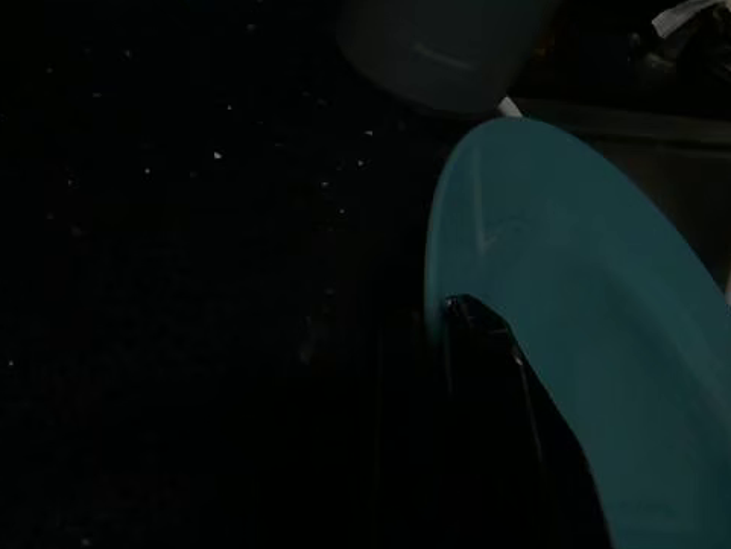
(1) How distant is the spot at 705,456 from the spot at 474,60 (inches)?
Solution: About 8.2 inches.
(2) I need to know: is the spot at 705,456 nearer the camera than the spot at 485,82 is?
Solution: Yes.
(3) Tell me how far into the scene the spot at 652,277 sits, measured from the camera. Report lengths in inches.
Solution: About 8.3 inches.
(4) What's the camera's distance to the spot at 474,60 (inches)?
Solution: About 12.1 inches.
